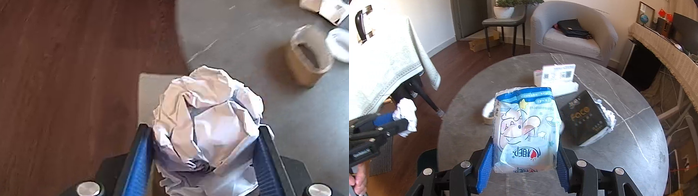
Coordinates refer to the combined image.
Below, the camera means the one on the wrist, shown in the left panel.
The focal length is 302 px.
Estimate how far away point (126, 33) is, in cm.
102.7
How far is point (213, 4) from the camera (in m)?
0.296
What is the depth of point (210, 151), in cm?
10.8
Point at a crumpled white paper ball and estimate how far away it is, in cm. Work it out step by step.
Location: (206, 121)
Edges: (154, 132), (253, 141)
Apparent size = sqrt((253 - 154)^2 + (141 - 132)^2) = 99 px
Actual size ≈ 3.8 cm
Distance = focal length * actual size / apparent size = 302 * 3.8 / 99 = 11.6 cm
